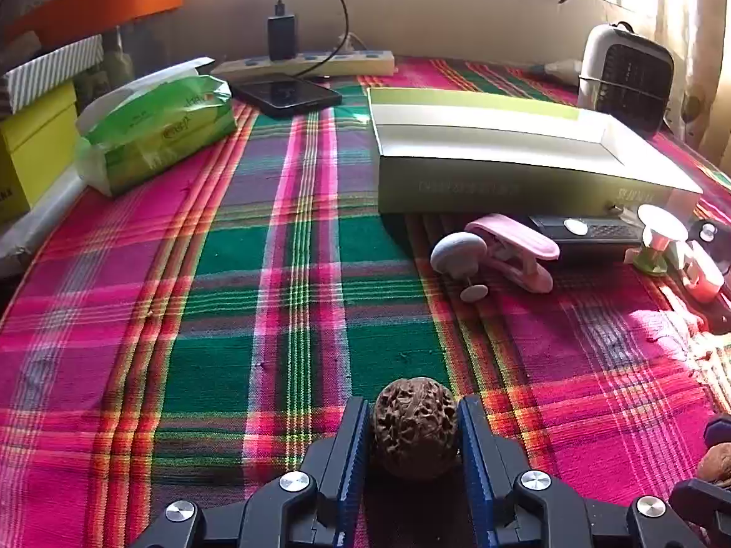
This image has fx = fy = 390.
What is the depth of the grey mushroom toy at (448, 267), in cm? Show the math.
Physical size ≈ 2.0 cm
Edges: (433, 267), (478, 267)
Size in pixels = 478 − 433 = 45 px
Distance from the camera = focal length × physical size / size in pixels = 390 × 2.0 / 45 = 17.3 cm
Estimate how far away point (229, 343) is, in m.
0.146
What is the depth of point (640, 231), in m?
0.191
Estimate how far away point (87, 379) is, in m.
0.123
